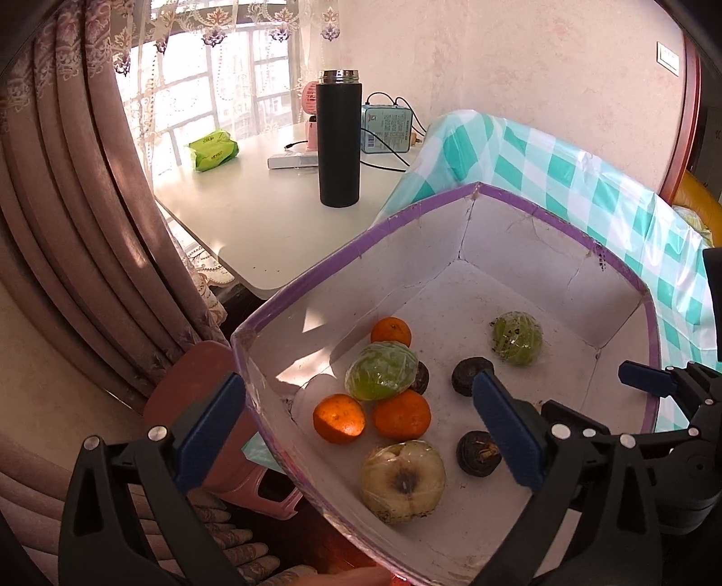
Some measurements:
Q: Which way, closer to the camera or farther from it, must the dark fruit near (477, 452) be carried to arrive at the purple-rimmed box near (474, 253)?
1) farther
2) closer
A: 1) farther
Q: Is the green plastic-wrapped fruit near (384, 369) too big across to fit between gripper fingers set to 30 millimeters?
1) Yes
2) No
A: 1) Yes
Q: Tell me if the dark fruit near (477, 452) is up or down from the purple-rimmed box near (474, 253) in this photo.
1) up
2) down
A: 2) down
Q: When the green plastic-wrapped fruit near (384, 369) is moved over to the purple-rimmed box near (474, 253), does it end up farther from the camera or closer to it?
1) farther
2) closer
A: 1) farther
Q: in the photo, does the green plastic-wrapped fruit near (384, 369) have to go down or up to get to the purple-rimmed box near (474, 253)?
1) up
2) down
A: 1) up
